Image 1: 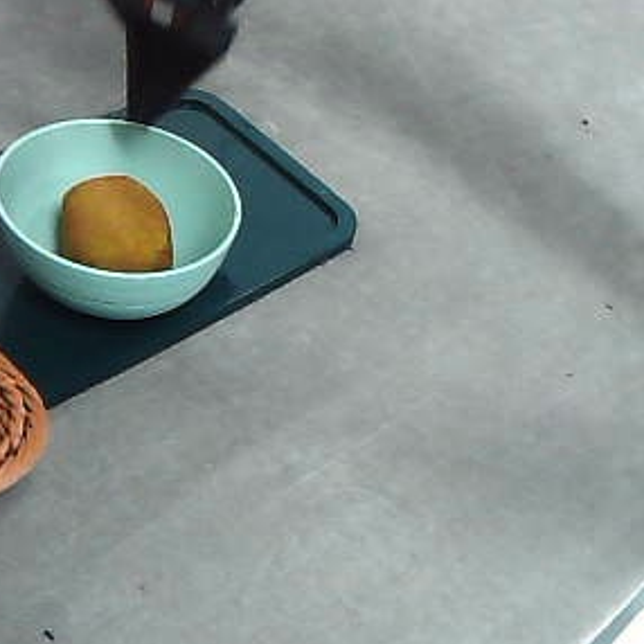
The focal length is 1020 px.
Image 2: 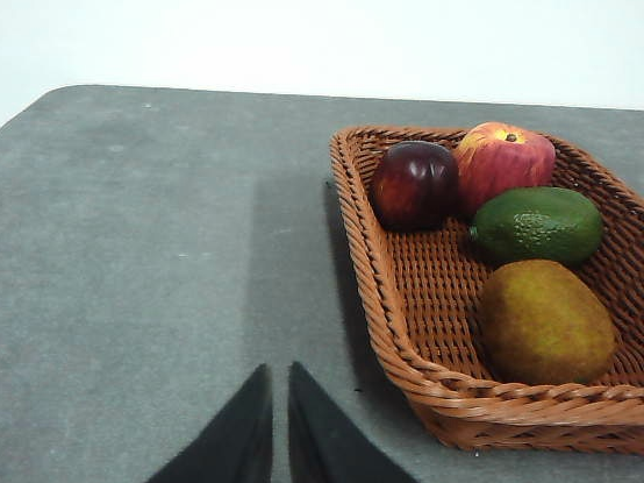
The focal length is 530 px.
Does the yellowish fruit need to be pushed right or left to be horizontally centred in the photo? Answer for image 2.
left
